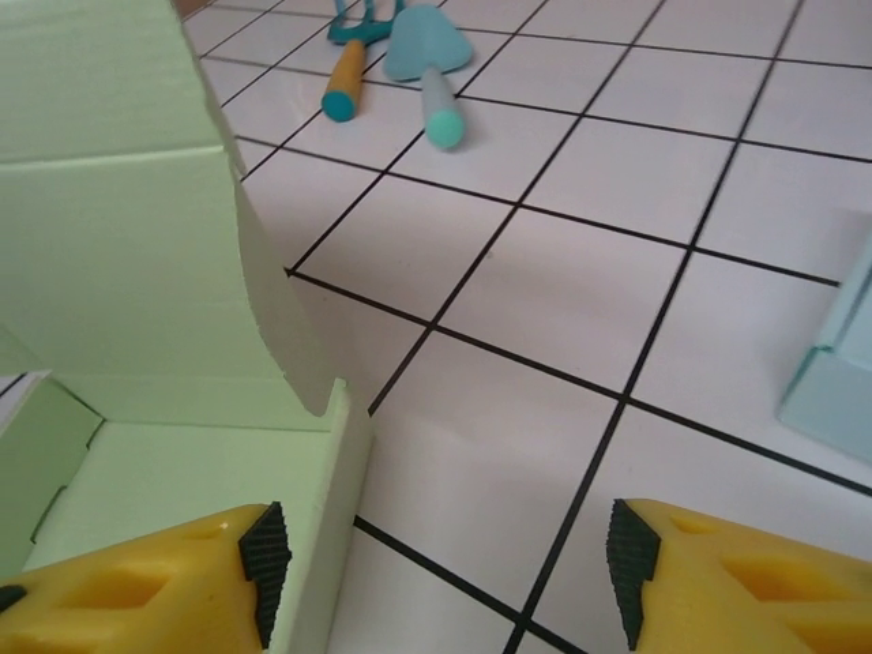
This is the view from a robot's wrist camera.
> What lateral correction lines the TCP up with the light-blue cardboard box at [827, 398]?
right: 14.2 cm
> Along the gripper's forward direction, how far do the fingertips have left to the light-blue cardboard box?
9.7 cm
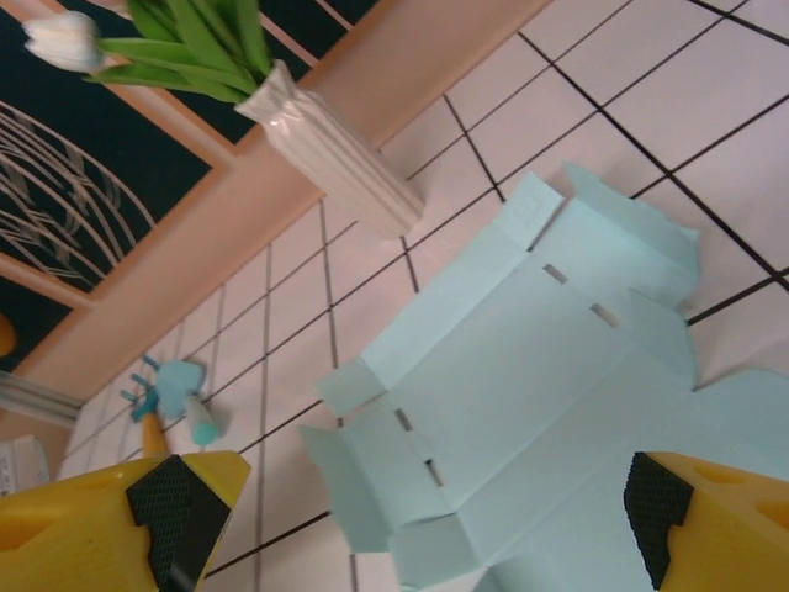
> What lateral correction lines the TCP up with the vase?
left: 7.1 cm
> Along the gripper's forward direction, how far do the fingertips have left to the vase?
33.4 cm
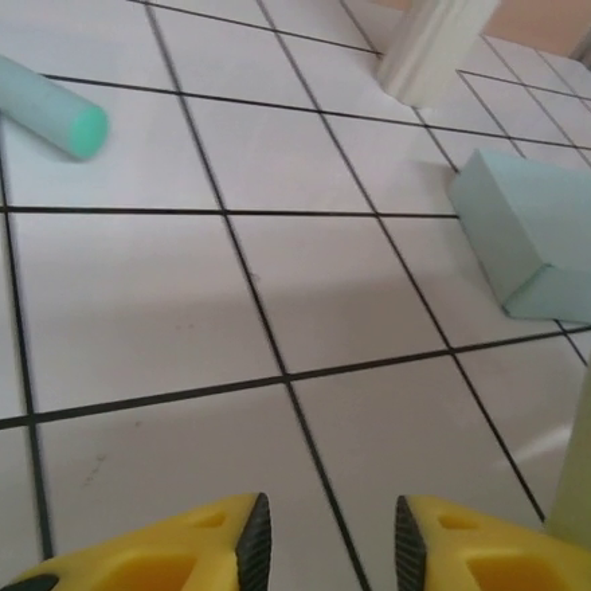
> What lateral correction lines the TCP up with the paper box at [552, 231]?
right: 13.5 cm
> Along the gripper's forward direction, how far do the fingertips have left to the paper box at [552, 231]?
24.4 cm
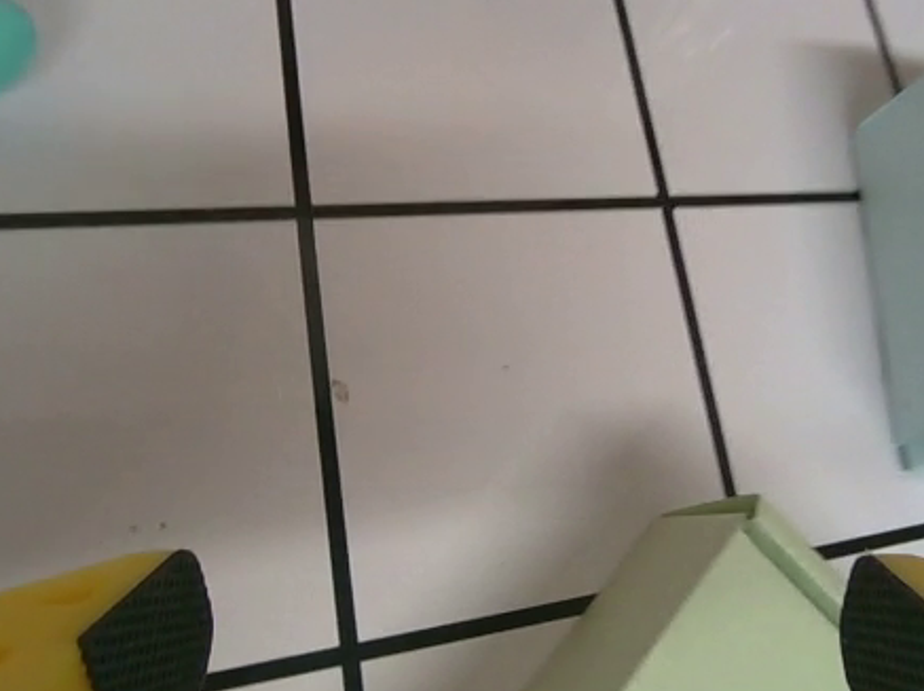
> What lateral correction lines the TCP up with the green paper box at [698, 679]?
right: 3.3 cm
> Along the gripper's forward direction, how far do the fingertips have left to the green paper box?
3.9 cm
